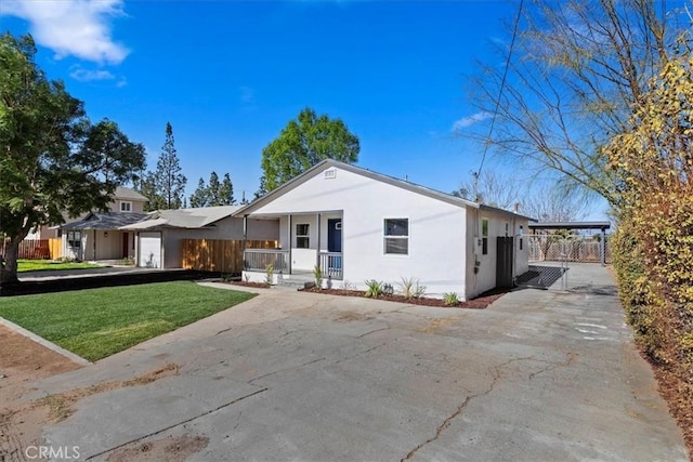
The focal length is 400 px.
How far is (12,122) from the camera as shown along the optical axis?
12898 millimetres

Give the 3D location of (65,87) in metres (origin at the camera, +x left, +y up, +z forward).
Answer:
(10.96, 5.62, 15.61)

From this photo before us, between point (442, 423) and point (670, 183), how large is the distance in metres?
3.24

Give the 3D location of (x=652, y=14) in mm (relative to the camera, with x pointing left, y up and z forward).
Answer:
(-5805, 4110, 7594)

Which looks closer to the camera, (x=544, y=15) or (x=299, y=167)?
(x=544, y=15)

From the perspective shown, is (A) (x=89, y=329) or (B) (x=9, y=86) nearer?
(A) (x=89, y=329)

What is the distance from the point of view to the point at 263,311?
34.6 feet

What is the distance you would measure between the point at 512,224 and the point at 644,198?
13621 mm

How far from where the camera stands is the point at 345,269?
14.0 metres

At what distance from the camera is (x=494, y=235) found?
14.9 m

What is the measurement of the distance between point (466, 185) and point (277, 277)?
24.6m

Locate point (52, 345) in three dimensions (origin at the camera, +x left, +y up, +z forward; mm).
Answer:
(5292, -2066, 7203)

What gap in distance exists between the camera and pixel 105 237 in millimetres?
27781

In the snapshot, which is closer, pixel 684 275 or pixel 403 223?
pixel 684 275

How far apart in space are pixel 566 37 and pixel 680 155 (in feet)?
23.1

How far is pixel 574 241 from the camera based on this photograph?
30.0 m

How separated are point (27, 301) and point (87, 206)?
6.19 meters

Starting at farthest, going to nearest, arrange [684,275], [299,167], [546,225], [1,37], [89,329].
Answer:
1. [299,167]
2. [546,225]
3. [1,37]
4. [89,329]
5. [684,275]

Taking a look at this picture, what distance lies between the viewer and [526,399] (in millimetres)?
4629

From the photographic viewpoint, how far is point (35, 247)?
98.0ft

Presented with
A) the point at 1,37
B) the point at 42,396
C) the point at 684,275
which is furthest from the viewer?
the point at 1,37

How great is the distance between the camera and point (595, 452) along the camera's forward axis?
342cm

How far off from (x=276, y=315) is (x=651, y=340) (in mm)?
7462
